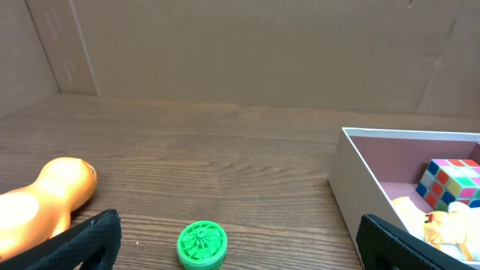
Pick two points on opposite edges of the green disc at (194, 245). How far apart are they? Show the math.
Physical size ≈ 5.0 cm
Edge pixels: (176, 245), (227, 245)
Size in the image = 227 − 176 = 51 px
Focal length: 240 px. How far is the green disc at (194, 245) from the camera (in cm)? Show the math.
Distance = focal length × physical size / size in the image = 240 × 5.0 / 51 = 23.5 cm
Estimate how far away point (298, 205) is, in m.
0.325
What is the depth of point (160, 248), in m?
0.262
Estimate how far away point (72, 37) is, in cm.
55.8
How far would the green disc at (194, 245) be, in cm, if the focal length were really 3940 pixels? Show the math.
Distance = focal length × physical size / size in the image = 3940 × 5.0 / 51 = 386.3 cm
